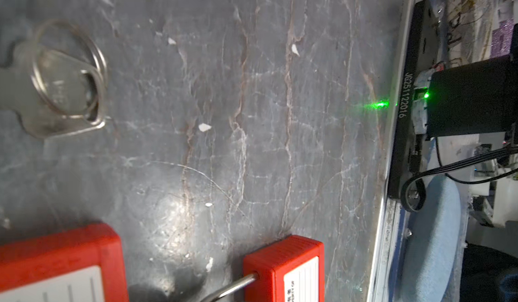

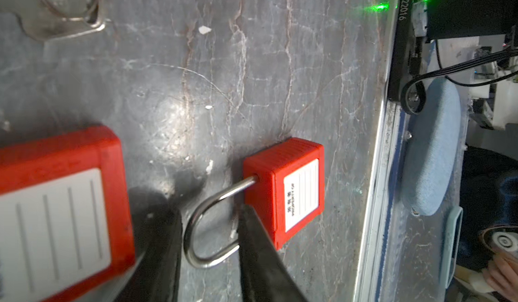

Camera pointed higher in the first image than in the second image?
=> yes
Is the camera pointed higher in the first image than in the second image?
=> yes
